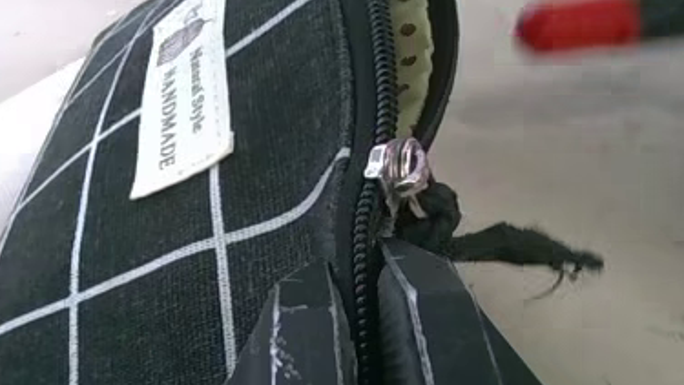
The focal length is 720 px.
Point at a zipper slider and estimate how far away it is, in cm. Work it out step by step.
Location: (396, 163)
Endpoints: (396, 139), (396, 214)
Size in the image = 214 - 139 = 75 px
Actual size ≈ 1.1 cm
Depth = focal length × actual size / size in the image = 720 × 1.1 / 75 = 10.6 cm
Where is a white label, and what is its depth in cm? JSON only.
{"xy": [186, 132], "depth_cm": 14.6}
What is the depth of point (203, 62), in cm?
15.5
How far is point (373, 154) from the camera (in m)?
0.105
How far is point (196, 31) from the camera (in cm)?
16.4
